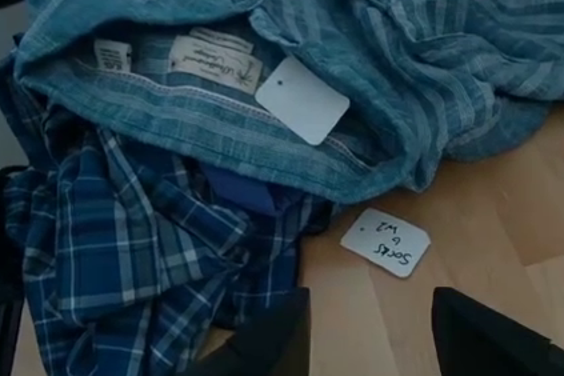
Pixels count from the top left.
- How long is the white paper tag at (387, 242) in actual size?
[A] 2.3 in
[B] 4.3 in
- A
